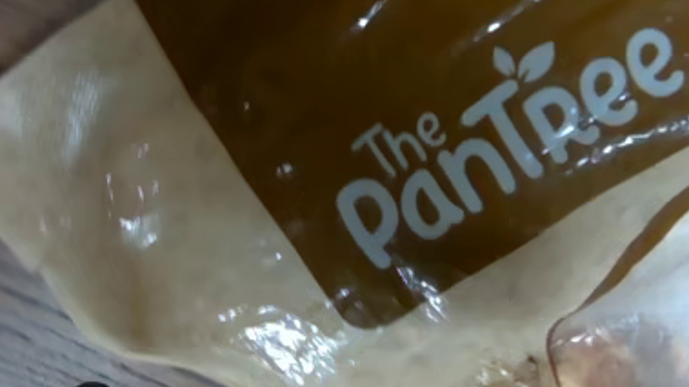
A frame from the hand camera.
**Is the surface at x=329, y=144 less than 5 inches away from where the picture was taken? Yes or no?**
Yes

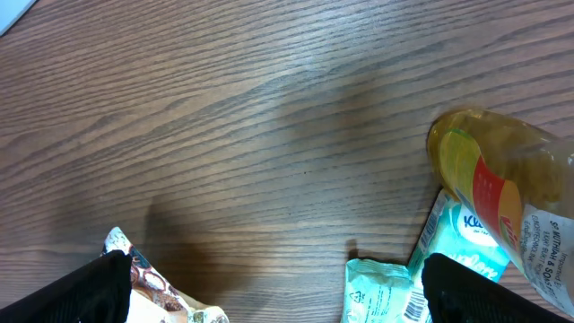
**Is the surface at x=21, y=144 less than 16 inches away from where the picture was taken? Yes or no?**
Yes

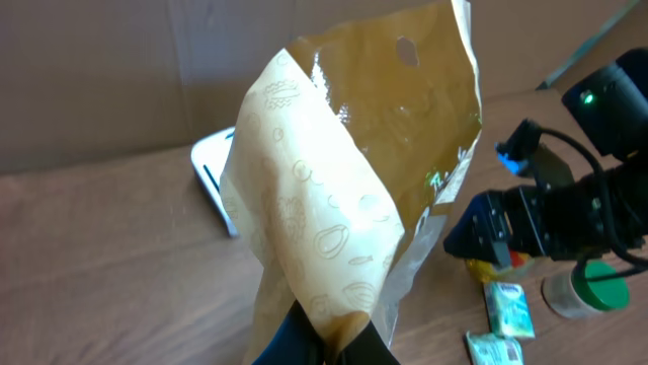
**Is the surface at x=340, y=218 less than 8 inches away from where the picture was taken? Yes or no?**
Yes

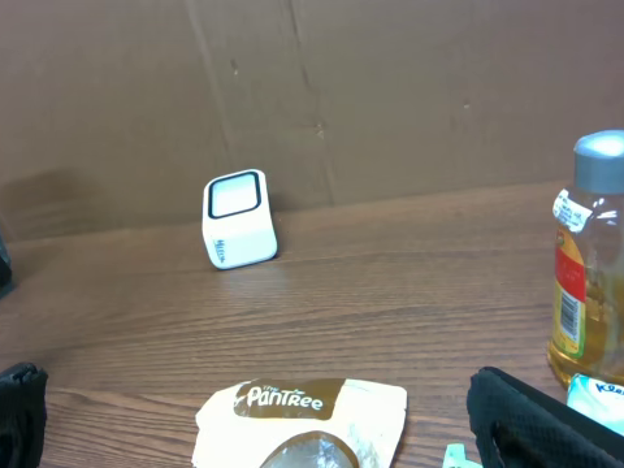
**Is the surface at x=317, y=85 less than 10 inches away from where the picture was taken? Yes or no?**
No

